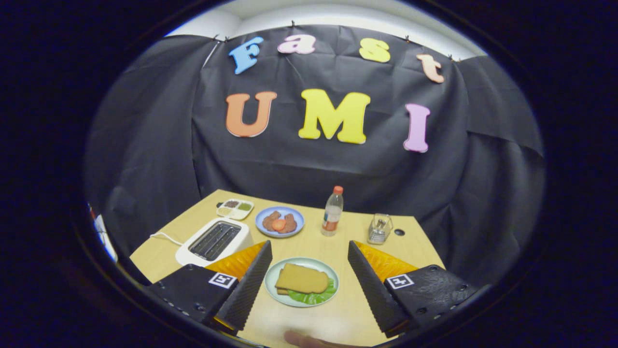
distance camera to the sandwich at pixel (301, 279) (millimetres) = 322
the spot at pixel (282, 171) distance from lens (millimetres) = 854
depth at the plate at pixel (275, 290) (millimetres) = 285
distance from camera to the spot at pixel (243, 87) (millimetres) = 699
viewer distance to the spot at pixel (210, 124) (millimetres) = 750
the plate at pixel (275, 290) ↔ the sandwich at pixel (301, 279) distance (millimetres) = 82
